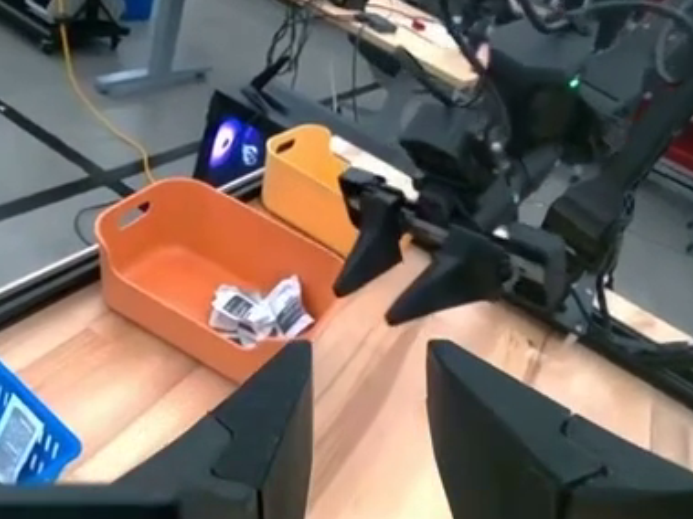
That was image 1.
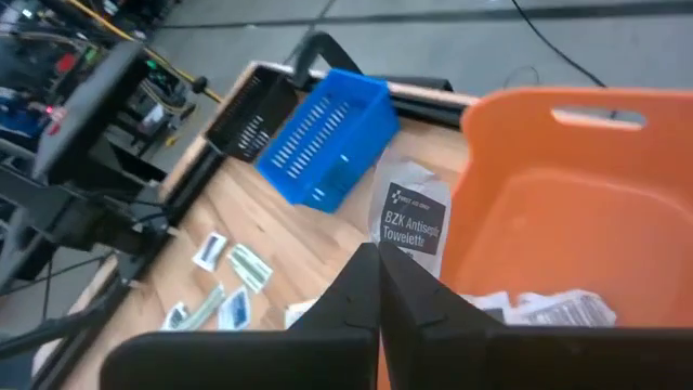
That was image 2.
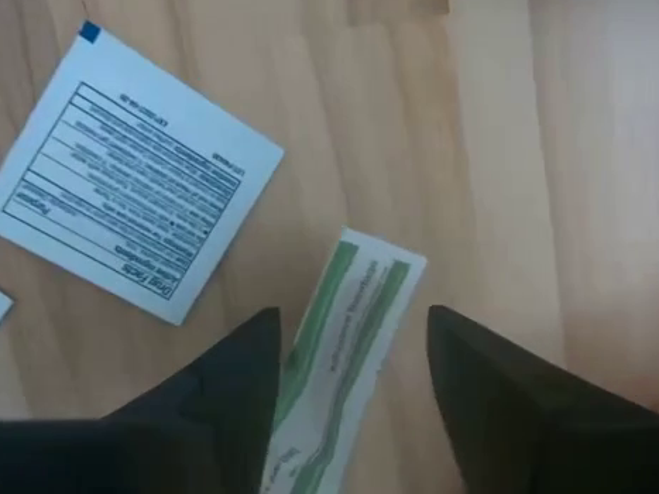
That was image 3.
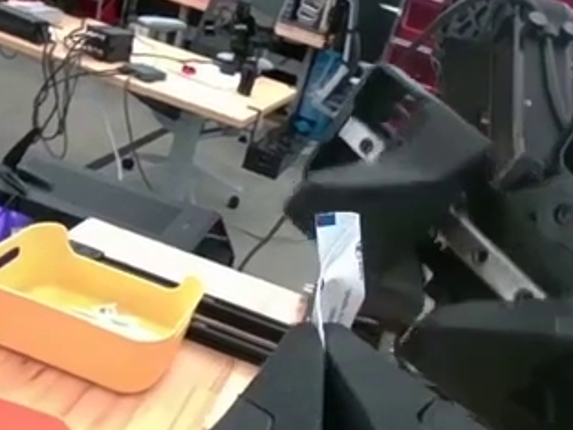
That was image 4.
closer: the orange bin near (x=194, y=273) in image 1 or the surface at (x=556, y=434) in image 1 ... The surface at (x=556, y=434) in image 1
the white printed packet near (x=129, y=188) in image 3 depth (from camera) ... 4.0 in
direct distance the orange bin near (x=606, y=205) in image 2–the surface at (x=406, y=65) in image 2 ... 68.4 in
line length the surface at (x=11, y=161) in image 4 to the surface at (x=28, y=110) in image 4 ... 93.0 in
